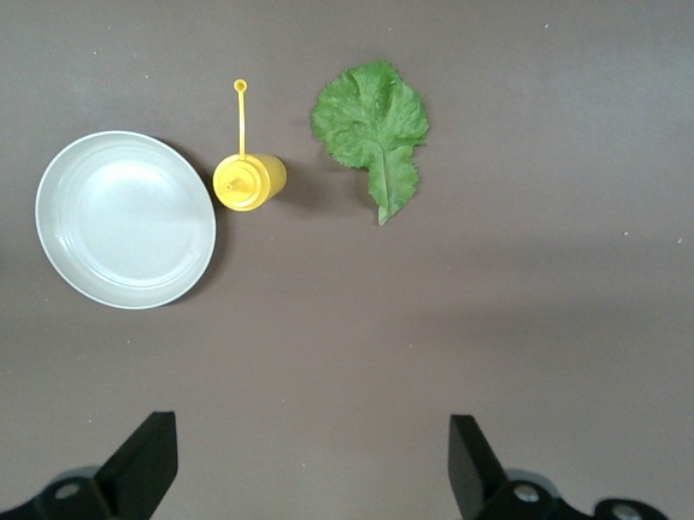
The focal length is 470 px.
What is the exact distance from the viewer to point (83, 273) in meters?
0.53

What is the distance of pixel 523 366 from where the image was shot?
57.4cm

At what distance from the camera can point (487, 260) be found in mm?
545

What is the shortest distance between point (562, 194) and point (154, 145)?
17.84 inches

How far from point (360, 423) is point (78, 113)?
0.49 metres

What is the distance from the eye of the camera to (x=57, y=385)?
580 millimetres

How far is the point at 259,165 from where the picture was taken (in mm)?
389

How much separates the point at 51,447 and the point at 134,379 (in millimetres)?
151

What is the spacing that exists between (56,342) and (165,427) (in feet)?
1.72

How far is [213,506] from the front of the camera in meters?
0.62

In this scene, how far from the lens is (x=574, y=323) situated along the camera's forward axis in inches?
22.11

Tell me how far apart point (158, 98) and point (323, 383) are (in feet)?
1.25

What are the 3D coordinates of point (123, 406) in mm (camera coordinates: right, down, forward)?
(-282, 185, 586)

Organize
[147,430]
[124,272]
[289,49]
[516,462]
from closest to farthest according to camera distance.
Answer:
[147,430] → [289,49] → [124,272] → [516,462]

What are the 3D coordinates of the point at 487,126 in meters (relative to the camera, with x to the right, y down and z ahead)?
(0.155, -0.147, 0.512)

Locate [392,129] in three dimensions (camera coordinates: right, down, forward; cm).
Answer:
(4.8, -14.0, 49.8)

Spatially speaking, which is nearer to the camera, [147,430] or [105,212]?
[147,430]

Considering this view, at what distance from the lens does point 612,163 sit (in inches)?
20.48

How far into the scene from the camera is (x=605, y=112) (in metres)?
0.51

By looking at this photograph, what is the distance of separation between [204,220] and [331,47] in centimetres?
23.4

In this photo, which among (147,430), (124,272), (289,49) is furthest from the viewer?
(124,272)

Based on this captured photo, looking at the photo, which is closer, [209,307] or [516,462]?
[209,307]

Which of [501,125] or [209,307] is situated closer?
[501,125]
